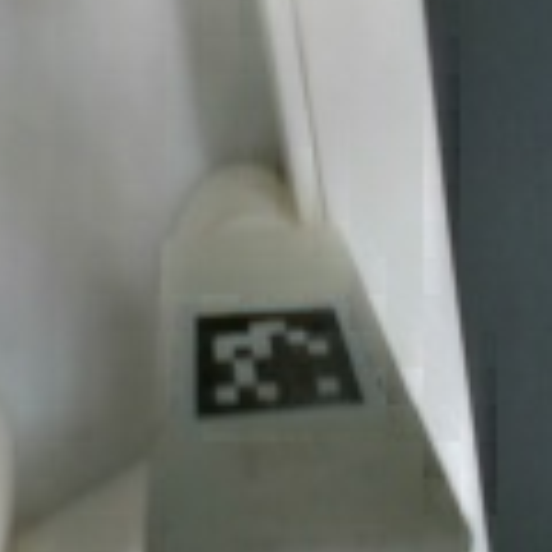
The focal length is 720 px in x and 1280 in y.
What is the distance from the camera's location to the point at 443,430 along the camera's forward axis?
0.447 ft

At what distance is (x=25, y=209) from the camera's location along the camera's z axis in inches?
5.76

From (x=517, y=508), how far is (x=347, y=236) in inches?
2.91

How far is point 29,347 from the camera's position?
0.15 metres

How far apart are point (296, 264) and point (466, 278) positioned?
7.2cm

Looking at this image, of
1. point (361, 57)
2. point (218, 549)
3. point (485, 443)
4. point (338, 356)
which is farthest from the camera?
point (485, 443)

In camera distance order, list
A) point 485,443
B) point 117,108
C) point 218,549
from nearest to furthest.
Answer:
point 218,549 → point 117,108 → point 485,443

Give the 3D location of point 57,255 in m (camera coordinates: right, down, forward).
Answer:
(-0.045, -0.002, 0.149)

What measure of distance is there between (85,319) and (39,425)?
0.02 metres

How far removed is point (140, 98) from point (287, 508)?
3.45 inches

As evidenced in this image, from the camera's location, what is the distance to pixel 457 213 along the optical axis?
0.528 ft

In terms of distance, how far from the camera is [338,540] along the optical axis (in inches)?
2.65

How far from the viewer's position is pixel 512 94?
158 mm

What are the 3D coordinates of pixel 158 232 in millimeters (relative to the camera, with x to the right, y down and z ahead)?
(-24, -5, 150)

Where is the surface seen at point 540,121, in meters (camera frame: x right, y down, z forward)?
(0.057, -0.019, 0.160)

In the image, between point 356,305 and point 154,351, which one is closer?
point 356,305

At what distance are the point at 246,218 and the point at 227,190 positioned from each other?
0.45 inches

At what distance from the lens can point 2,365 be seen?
0.15 meters

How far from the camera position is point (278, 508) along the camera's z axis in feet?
0.23

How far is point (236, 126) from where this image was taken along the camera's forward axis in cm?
14.9

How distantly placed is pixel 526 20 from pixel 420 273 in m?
0.05

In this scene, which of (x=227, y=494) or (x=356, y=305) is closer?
(x=227, y=494)

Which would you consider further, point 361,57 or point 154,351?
point 154,351
